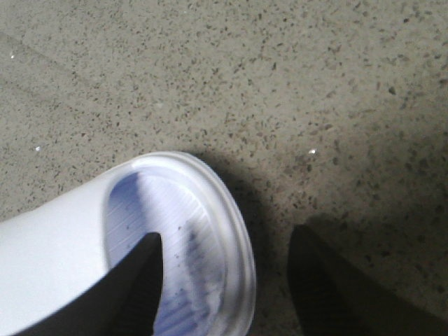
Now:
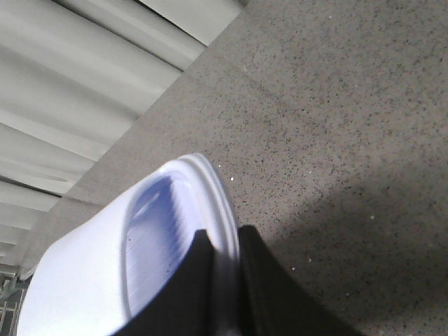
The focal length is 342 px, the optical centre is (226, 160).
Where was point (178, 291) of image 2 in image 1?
on the gripper
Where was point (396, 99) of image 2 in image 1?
[211, 131]
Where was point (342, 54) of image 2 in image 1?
[138, 44]
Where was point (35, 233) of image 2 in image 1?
out of view
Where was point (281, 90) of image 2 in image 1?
[55, 98]
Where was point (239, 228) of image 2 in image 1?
on the gripper
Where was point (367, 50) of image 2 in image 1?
[172, 41]
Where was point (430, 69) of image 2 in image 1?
[259, 82]
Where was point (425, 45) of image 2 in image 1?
[250, 39]
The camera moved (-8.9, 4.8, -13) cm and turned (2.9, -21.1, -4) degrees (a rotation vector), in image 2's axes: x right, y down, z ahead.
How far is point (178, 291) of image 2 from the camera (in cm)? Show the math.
In image 1: it moves with the camera, so can't triangulate
Depth ≈ 7.7 cm
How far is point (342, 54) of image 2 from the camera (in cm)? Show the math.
In image 1: (138, 44)
Lens distortion: small
Corrected for the turn = (138, 44) rotated by (-2.9, 21.1, 4) degrees = (274, 64)
Disparity in x = 274 − 342 = -68 px
Pixels from centre = 274 − 226 = 48 px
Depth = (focal length × move right − pixels from centre × move ahead) ÷ disparity = (342 × (-8.9) − 48 × (-13)) ÷ (-68) = (-3043.8 − (-624)) ÷ (-68) = -2419.8 ÷ (-68) = 35.6 cm
